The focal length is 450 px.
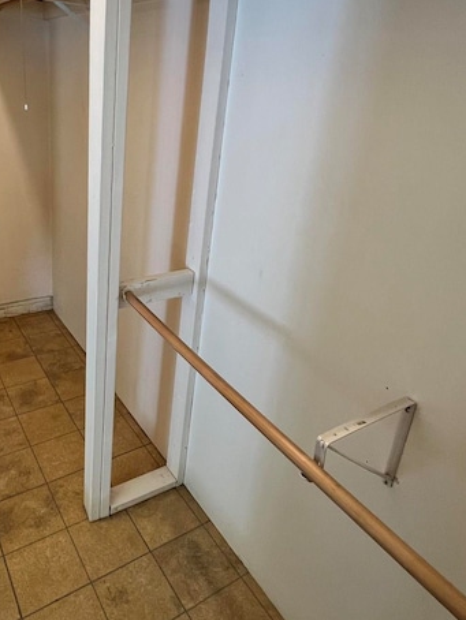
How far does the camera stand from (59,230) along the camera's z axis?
8.84ft

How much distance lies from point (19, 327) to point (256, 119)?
2.24 meters

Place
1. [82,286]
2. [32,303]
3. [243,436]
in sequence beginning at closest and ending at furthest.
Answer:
[243,436] → [82,286] → [32,303]

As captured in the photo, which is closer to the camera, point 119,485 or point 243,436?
point 243,436

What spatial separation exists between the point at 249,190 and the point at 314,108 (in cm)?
31

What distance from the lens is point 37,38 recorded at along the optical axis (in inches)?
87.9

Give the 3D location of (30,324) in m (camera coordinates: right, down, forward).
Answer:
(-1.35, 0.08, 2.86)

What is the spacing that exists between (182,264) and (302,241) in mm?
570

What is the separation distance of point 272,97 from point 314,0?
243 millimetres

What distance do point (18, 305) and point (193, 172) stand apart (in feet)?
6.56

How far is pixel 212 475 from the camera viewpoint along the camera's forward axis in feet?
5.97

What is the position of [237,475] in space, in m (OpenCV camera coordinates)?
(-0.01, 0.56, 1.68)

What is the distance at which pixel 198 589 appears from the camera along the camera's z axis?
165 cm

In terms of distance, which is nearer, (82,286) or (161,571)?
(161,571)

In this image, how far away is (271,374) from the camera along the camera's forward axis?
142 cm

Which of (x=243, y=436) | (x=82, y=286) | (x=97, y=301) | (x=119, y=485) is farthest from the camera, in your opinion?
(x=82, y=286)

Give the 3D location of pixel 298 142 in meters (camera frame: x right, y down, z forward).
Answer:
(0.16, -0.44, 1.16)

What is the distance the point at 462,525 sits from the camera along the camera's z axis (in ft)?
3.49

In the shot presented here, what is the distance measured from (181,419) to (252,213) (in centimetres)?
92

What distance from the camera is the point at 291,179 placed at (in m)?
1.21

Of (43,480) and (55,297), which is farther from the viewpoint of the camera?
(55,297)

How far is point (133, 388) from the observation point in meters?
2.26

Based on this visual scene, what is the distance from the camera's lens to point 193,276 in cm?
157
